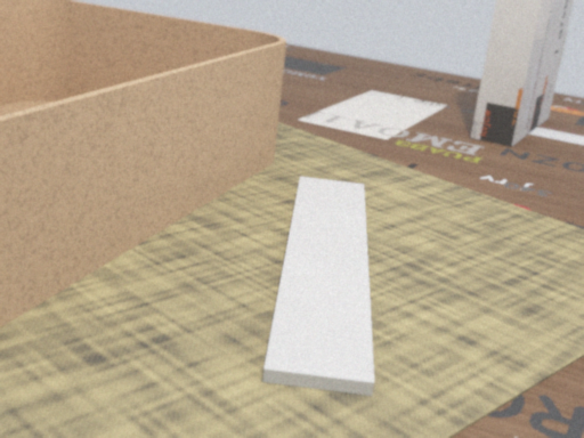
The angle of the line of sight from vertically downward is 70°.
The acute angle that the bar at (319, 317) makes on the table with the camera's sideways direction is 86°.
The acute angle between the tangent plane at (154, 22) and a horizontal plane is 89°.
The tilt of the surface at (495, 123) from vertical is 0°.
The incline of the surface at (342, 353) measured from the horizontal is 0°.
